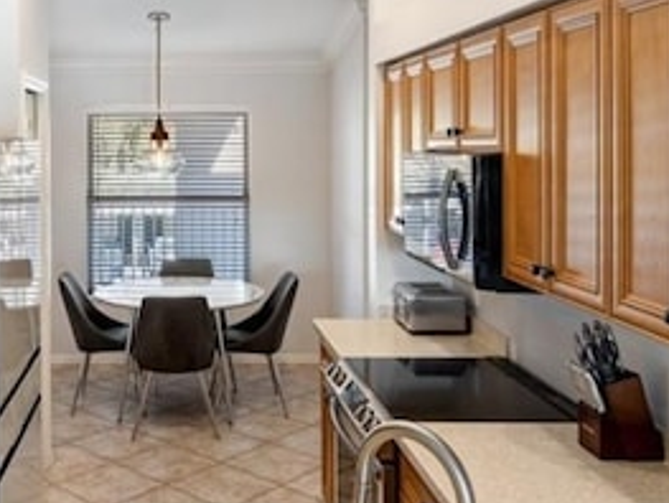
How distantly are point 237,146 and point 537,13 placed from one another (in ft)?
14.8

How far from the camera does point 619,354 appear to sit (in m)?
2.61

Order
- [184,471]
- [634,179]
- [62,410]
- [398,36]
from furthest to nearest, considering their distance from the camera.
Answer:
[62,410] > [184,471] > [398,36] > [634,179]

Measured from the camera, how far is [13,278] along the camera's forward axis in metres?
2.87

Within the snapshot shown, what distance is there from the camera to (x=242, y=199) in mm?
6624

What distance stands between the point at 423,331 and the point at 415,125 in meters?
0.90

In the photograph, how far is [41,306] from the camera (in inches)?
141

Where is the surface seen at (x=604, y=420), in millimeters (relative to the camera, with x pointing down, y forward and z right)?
(426, 2422, 681)

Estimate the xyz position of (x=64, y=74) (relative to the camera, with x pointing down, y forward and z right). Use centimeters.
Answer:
(-145, 614, -223)

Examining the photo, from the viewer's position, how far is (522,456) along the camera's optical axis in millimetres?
2432

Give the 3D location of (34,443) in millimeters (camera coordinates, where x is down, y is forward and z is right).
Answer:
(814, 3283, -1265)

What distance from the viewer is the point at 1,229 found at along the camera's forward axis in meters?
2.65

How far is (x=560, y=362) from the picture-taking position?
3.07 meters

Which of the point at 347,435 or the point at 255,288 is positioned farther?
the point at 255,288

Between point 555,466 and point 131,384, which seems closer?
point 555,466

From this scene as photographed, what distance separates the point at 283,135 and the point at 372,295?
9.64ft

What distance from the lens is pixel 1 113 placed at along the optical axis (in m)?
3.14

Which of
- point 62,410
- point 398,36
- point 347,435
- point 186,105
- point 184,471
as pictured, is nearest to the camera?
point 347,435

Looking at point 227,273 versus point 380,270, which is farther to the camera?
point 227,273

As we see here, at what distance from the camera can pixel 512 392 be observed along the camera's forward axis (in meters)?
3.00

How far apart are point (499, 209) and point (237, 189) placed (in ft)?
13.9

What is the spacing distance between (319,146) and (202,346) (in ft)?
7.84

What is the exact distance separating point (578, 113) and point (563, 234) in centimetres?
32
